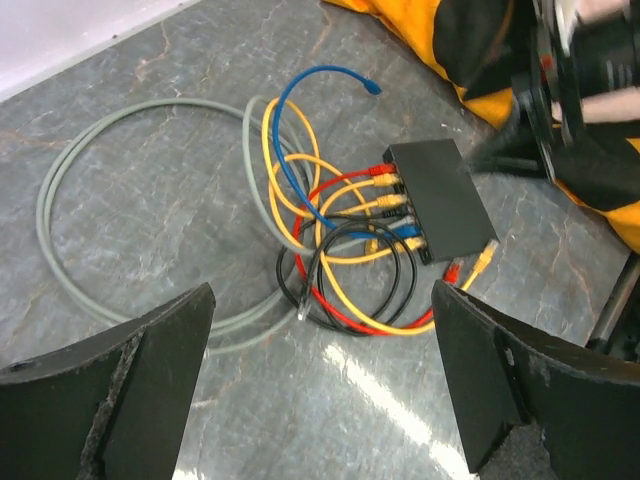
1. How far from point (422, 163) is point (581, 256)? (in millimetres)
Around 263 millimetres, point to point.
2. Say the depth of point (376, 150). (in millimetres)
530 millimetres, roughly.
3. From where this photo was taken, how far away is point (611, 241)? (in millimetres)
Around 562 millimetres.
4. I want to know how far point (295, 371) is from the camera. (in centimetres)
Maybe 41 centimetres.
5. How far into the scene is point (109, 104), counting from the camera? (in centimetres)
It's about 47 centimetres away.
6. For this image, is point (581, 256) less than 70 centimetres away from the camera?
Yep
